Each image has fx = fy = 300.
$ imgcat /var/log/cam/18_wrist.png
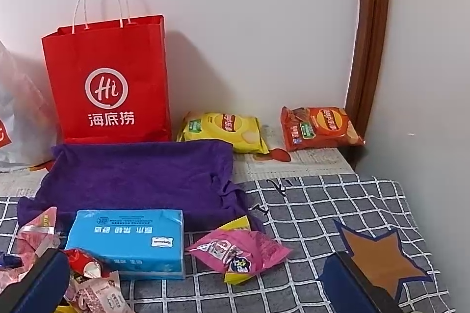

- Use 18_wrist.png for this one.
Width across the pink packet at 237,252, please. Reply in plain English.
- The estimated width of the pink packet at 237,252 is 0.057 meters.
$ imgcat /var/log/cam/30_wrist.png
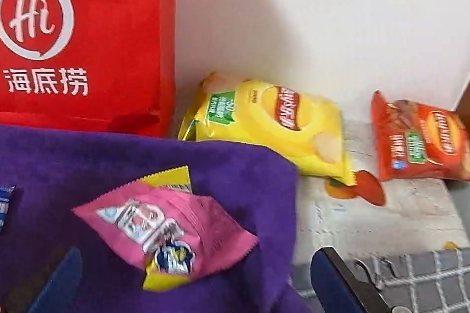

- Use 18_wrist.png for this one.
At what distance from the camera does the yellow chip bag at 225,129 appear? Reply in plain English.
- The camera depth at the yellow chip bag at 225,129 is 0.643 meters.
